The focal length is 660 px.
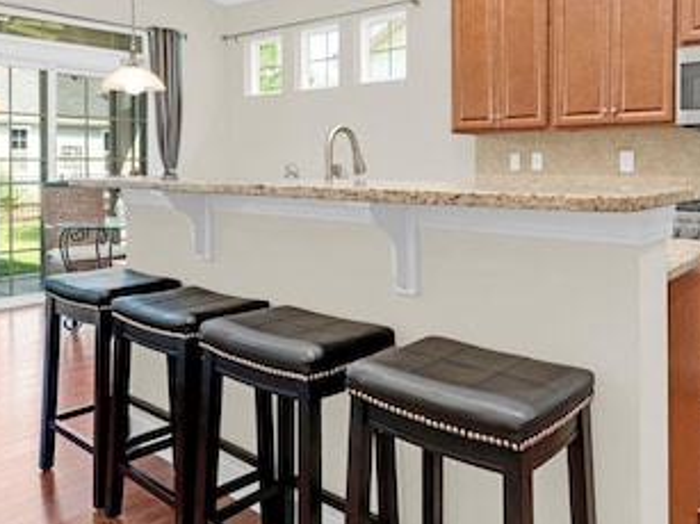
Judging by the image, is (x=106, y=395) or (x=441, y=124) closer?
(x=106, y=395)

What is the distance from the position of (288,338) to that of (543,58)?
9.19 ft

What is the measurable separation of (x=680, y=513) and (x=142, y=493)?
73.9 inches

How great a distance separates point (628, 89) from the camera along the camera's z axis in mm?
3427

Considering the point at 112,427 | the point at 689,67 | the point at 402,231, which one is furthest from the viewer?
the point at 689,67

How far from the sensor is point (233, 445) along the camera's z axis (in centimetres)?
248

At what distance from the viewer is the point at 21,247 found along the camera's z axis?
5861mm

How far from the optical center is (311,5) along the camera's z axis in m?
5.66

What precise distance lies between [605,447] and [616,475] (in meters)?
0.06

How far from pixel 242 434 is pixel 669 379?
1519 mm

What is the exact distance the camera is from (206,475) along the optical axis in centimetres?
198

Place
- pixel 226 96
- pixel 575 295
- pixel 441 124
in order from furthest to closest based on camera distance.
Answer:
pixel 226 96 → pixel 441 124 → pixel 575 295

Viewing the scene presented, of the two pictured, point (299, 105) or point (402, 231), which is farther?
point (299, 105)

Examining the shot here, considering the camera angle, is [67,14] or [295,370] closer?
[295,370]

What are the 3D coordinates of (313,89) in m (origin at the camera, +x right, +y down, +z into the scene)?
(-0.31, -1.55, 5.80)

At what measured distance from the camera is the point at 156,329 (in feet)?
6.94

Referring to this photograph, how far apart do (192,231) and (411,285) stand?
46.1 inches

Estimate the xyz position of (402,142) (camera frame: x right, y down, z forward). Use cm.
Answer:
(43, -95, 504)

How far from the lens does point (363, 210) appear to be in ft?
6.55

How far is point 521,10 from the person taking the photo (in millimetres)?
3815

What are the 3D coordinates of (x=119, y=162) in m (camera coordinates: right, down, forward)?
(-2.10, -0.95, 6.30)

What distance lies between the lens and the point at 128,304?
2278 mm

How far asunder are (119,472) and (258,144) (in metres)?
4.46
